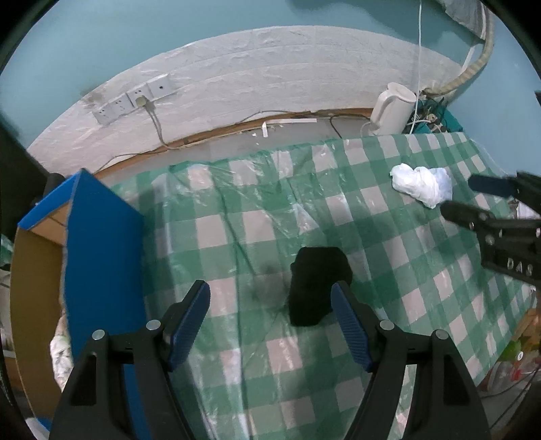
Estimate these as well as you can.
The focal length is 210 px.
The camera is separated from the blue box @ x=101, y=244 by 0.14 m.
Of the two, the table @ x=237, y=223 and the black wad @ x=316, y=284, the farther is the table.
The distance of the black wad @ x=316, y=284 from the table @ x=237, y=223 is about 0.11 m.
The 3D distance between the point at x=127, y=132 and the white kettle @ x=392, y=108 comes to 1.01 m.
